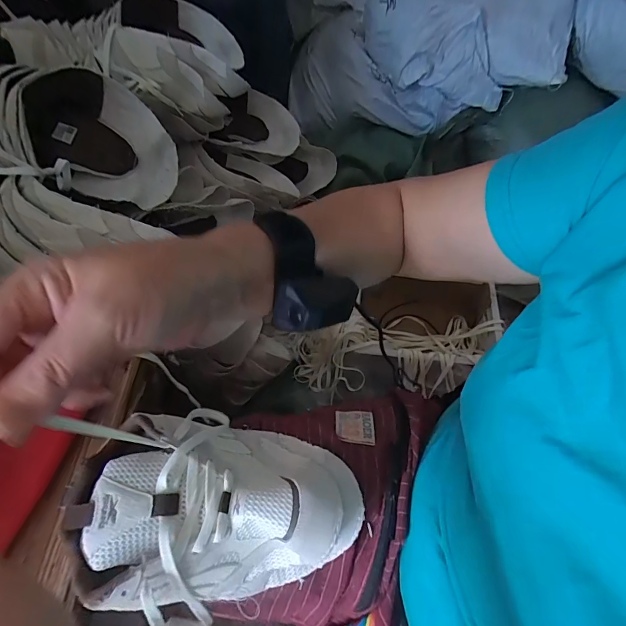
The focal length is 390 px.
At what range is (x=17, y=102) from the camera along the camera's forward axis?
0.473 m

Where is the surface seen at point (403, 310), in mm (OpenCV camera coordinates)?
(211, -7, 911)

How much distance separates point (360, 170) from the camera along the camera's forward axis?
104.8cm

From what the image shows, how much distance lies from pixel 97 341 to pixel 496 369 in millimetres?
228

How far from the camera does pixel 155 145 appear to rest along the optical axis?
565mm

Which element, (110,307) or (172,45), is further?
(172,45)

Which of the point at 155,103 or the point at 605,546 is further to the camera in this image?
the point at 155,103

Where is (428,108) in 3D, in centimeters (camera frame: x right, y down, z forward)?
(30.0, -53.1, 101.2)

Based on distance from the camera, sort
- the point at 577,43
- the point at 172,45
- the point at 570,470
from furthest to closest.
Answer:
the point at 577,43, the point at 172,45, the point at 570,470

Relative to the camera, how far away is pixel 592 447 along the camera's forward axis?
19.2cm

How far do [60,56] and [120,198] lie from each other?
0.356 m

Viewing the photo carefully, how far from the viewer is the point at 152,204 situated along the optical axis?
579 millimetres

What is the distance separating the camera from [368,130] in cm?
110.7

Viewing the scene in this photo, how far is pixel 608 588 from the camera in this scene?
172 millimetres

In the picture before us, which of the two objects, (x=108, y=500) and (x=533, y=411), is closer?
(x=533, y=411)

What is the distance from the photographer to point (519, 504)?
0.706 ft

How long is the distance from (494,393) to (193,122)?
630 mm

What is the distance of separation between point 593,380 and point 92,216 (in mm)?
486

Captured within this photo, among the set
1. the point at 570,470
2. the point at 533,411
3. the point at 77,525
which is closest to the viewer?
the point at 570,470

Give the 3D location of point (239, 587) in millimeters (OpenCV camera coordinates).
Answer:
(-61, 229, 326)

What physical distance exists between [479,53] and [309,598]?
107.9 cm

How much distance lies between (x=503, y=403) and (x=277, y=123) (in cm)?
76.8

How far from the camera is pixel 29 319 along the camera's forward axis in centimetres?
17.7
